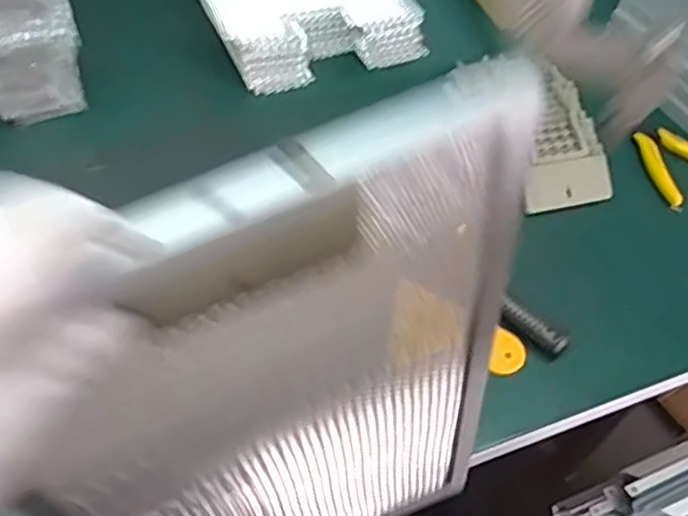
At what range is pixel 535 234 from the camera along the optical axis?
597 millimetres

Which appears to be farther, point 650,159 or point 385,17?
point 385,17

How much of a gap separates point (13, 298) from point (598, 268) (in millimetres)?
537

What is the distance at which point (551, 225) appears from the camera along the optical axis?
59.6 centimetres

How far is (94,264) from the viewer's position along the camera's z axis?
164 millimetres

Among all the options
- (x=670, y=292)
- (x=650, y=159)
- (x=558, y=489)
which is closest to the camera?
(x=670, y=292)

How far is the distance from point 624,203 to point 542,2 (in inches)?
16.99

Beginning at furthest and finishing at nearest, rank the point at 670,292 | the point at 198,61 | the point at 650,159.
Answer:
1. the point at 198,61
2. the point at 650,159
3. the point at 670,292

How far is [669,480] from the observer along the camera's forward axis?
0.57 m

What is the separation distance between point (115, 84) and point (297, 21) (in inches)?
8.17

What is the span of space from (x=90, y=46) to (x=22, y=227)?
66.8 cm

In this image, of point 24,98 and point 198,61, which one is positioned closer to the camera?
point 24,98

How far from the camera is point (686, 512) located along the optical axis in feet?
1.81

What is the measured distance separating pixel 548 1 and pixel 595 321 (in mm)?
414

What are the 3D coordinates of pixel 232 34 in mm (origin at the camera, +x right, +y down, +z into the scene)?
(-115, -230, 661)

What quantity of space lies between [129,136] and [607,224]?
1.518ft

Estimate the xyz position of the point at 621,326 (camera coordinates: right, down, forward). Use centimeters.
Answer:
(23.8, 5.8, 57.4)

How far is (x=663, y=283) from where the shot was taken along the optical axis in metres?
0.58

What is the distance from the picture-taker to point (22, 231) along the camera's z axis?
14.4cm

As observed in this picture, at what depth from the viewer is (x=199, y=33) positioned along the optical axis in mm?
732

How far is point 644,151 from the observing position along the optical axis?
0.65 meters

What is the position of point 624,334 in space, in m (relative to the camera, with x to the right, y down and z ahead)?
(0.239, 0.065, 0.572)
